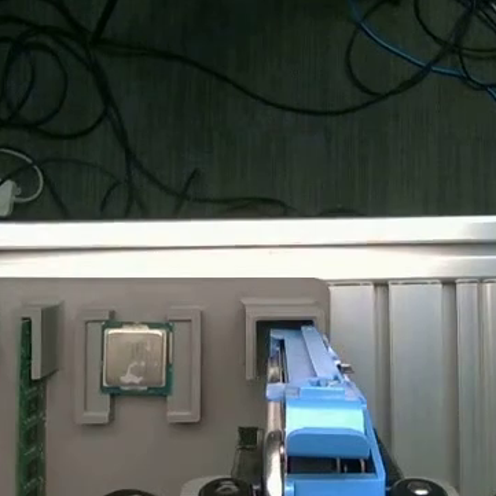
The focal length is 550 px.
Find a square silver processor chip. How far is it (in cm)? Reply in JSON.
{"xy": [138, 359], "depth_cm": 28.2}
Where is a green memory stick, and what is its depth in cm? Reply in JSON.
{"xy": [26, 414], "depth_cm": 27.0}
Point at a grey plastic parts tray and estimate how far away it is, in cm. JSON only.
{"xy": [212, 302], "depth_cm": 29.6}
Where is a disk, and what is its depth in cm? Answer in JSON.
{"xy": [320, 455], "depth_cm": 11.8}
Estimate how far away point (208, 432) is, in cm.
29.3
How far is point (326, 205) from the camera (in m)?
1.14
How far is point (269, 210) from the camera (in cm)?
113.4
